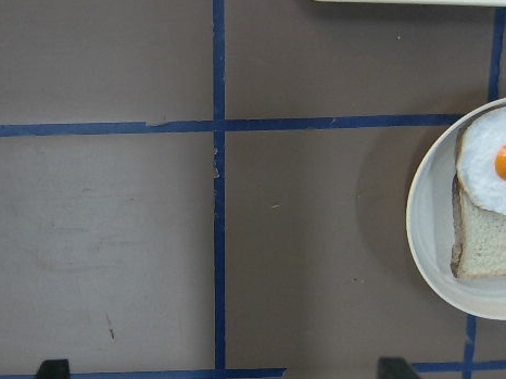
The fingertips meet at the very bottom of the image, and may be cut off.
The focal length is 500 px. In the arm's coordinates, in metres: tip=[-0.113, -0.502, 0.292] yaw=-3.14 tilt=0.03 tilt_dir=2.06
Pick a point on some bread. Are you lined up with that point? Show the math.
Bread: pixel (489, 238)
Going straight down, the gripper lands at: (191, 208)
Offset right in the image ≈ 0.265 m
Offset up in the image ≈ -0.031 m
Image right, in the arm's axes = (cos(yaw), sin(yaw)) = (cos(-3.14), sin(-3.14)) = (-1.000, -0.002)
Image up, in the arm's axes = (-sin(yaw), cos(yaw)) = (0.002, -1.000)
Move = offset right · image right + offset up · image up = 0.265 · (-1.000, -0.002) + (-0.031) · (0.002, -1.000) = (-0.265, 0.030) m
Target = tip + move = (-0.113, -0.502) + (-0.265, 0.030) = (-0.378, -0.472) m
Distance to move = √((-0.265)² + 0.030²) = 0.267 m
Lined up (within 0.02 m)? 0.267 ≥ 0.02, so no
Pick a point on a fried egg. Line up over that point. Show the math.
Fried egg: pixel (492, 151)
Going straight down, the gripper lands at: (191, 208)
Offset right in the image ≈ 0.255 m
Offset up in the image ≈ 0.048 m
Image right, in the arm's axes = (cos(yaw), sin(yaw)) = (cos(-3.14), sin(-3.14)) = (-1.000, -0.002)
Image up, in the arm's axes = (-sin(yaw), cos(yaw)) = (0.002, -1.000)
Move = offset right · image right + offset up · image up = 0.255 · (-1.000, -0.002) + 0.048 · (0.002, -1.000) = (-0.255, -0.049) m
Target = tip + move = (-0.113, -0.502) + (-0.255, -0.049) = (-0.368, -0.551) m
Distance to move = √((-0.255)² + (-0.049)²) = 0.260 m
Lined up to begin with (within 0.02 m)? 0.260 ≥ 0.02, so no
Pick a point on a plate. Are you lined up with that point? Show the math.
Plate: pixel (494, 298)
Going straight down, the gripper lands at: (191, 208)
Offset right in the image ≈ 0.280 m
Offset up in the image ≈ -0.090 m
Image right, in the arm's axes = (cos(yaw), sin(yaw)) = (cos(-3.14), sin(-3.14)) = (-1.000, -0.002)
Image up, in the arm's axes = (-sin(yaw), cos(yaw)) = (0.002, -1.000)
Move = offset right · image right + offset up · image up = 0.280 · (-1.000, -0.002) + (-0.090) · (0.002, -1.000) = (-0.280, 0.089) m
Target = tip + move = (-0.113, -0.502) + (-0.280, 0.089) = (-0.393, -0.413) m
Distance to move = √((-0.280)² + 0.089²) = 0.294 m
Lined up (within 0.02 m)? 0.294 ≥ 0.02, so no
